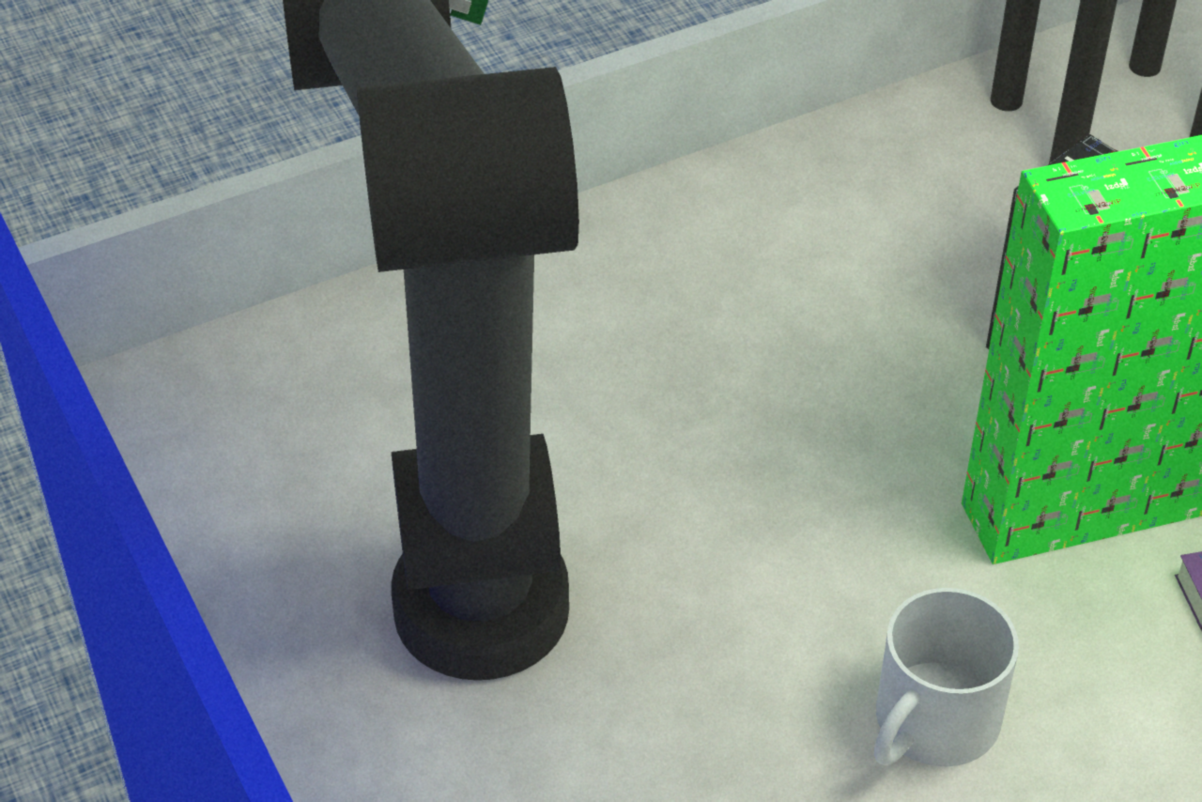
| farther from camera (the mug at [947, 657] vs the point at [1066, 29]) | the point at [1066, 29] |
| farther from camera (the point at [443, 127] vs the point at [565, 625]) | the point at [565, 625] |
| farther from camera (the point at [331, 92] vs the point at [979, 499]) | the point at [331, 92] |
| measured depth of the point at [838, 602] | 1.52m |
| sensor-to-point at [900, 723] distance | 1.37m |
| the mug at [947, 657] ↔ the point at [331, 92] distance | 1.62m |
| the point at [1066, 29] ↔ the point at [900, 723] distance | 0.79m |
